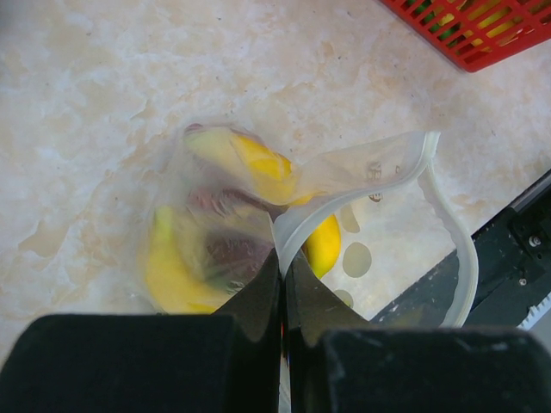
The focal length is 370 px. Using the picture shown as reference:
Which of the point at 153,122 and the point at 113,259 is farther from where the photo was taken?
the point at 153,122

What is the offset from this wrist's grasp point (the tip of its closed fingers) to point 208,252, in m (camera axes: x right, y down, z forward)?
(-0.053, 0.014, 0.121)

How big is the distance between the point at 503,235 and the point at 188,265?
387 millimetres

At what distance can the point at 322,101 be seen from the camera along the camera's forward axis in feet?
1.362

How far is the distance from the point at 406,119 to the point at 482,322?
25.3cm

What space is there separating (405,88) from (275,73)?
16.2cm

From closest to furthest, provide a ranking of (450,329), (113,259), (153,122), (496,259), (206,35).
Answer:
(450,329)
(113,259)
(153,122)
(206,35)
(496,259)

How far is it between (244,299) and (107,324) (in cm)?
5.9

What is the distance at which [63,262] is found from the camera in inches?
13.15

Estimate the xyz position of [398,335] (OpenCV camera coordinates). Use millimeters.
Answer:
(11, 12, 33)

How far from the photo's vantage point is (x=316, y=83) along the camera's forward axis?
0.417 metres

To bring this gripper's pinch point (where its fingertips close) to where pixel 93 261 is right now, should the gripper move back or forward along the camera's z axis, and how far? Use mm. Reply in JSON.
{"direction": "forward", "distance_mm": 191}

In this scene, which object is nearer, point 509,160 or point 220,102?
point 220,102

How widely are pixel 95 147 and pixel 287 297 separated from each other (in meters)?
0.317

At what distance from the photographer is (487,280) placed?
0.432 meters

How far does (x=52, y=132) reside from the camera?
34.6cm

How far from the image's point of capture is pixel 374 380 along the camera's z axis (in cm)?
3.0

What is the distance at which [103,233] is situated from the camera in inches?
13.59

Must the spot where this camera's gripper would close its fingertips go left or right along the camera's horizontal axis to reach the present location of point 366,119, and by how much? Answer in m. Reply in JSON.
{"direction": "right", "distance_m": 0.100}

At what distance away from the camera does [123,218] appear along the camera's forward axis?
1.151ft

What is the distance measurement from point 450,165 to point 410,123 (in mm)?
72

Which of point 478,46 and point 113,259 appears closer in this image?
point 113,259

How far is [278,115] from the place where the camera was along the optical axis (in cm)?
40.0

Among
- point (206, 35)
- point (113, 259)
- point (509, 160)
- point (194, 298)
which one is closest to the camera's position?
point (194, 298)

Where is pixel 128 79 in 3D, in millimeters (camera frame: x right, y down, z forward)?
(-144, -125, 369)

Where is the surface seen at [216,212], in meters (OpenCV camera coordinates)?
(-0.044, 0.004, 0.280)

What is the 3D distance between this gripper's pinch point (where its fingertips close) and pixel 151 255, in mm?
146
